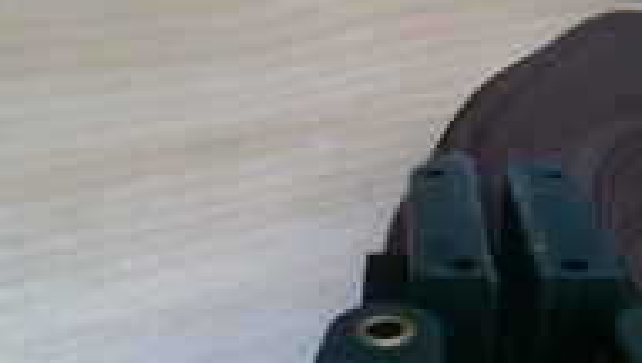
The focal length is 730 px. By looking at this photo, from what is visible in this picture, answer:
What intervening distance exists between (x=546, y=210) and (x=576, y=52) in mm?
90

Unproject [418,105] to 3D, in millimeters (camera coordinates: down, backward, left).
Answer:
(-20, -189, -26)

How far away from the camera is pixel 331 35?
0.202m

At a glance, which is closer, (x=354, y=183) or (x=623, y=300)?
(x=623, y=300)

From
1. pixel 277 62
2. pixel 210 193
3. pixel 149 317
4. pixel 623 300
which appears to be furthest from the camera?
pixel 277 62

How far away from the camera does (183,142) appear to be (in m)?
0.170

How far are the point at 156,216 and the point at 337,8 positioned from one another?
0.088m

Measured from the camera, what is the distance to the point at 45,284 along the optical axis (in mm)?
143

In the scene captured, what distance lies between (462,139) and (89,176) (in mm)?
79

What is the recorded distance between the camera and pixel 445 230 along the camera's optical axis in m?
0.086

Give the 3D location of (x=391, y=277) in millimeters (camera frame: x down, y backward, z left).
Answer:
(12, -88, -9)

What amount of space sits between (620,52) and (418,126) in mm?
53

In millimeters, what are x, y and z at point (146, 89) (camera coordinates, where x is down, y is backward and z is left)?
(-22, -179, 41)

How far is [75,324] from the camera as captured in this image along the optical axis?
13.8 cm

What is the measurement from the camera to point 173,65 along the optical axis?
0.186m

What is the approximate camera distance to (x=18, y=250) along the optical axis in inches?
5.78

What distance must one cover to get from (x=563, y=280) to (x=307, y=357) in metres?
0.075

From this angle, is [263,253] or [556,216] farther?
[263,253]

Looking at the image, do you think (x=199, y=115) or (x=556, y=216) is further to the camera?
(x=199, y=115)

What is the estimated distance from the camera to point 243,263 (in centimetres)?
15.1

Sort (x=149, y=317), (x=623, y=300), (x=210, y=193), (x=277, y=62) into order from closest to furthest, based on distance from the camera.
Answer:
(x=623, y=300), (x=149, y=317), (x=210, y=193), (x=277, y=62)

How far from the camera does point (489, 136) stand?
14.4 centimetres
